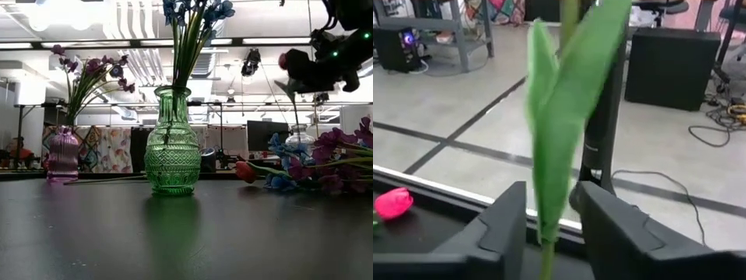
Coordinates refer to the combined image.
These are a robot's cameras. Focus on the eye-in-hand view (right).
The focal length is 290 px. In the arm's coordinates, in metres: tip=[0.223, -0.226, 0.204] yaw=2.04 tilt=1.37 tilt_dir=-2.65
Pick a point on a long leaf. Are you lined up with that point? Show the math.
Long leaf: pixel (560, 124)
Spot straight below the gripper: (560, 195)
Error right in the picture ≈ 0.001 m
Error up in the picture ≈ -0.005 m (measured in the arm's xy plane; from this camera angle, the point appears above the landing spot)
Picture right, in the arm's axes = (cos(yaw), sin(yaw)) = (cos(2.04), sin(2.04)) = (-0.452, 0.892)
Picture up, in the arm's axes = (-sin(yaw), cos(yaw)) = (-0.892, -0.452)
Move = error right × picture right + error up × picture up = 0.001 × (-0.452, 0.892) + (-0.005) × (-0.892, -0.452) = (0.004, 0.003) m
Target = tip + move = (0.223, -0.226) + (0.004, 0.003) = (0.227, -0.223) m
Length of the move = √(0.004² + 0.003²) = 0.005 m
Lined up (within 0.02 m)? 0.005 < 0.02, so yes
